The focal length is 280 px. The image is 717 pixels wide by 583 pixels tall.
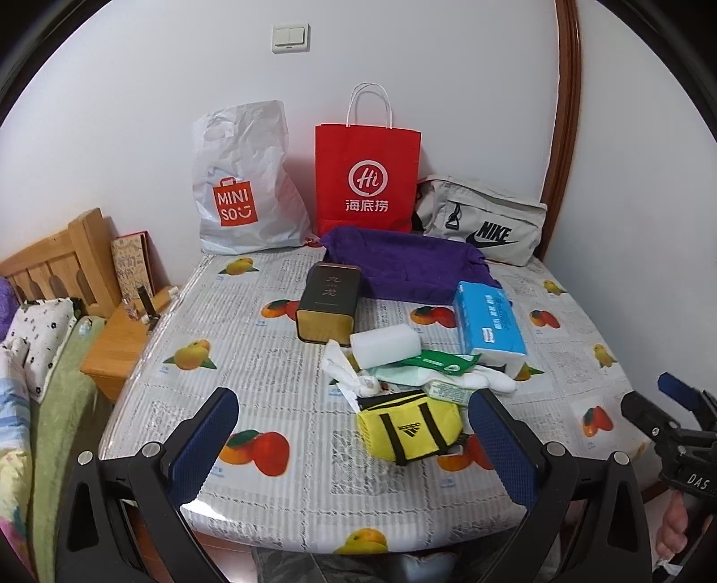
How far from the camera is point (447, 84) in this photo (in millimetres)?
500

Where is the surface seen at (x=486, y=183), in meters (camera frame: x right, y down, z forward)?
(0.341, -0.330, 0.592)

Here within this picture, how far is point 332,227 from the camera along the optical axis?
630 millimetres

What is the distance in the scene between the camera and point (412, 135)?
1.627ft

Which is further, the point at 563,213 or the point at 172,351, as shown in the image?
the point at 563,213

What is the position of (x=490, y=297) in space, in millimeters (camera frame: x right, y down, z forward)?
(219, -23, 404)

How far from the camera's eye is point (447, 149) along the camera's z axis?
2.029 ft

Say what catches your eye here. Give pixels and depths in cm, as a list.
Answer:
- small yellow fabric duffel pouch [409, 430]: 27.4 cm

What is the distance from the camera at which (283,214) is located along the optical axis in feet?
1.732

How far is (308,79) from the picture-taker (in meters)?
0.480

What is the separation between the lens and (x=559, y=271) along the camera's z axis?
2.351ft

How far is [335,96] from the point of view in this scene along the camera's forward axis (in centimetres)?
51.6

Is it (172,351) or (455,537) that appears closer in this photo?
(455,537)

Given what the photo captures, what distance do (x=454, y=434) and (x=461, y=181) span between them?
21.14 inches

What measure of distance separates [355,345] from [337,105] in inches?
22.82

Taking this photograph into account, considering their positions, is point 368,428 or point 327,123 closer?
point 368,428

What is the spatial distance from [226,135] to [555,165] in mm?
905

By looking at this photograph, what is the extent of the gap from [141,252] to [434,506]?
942mm
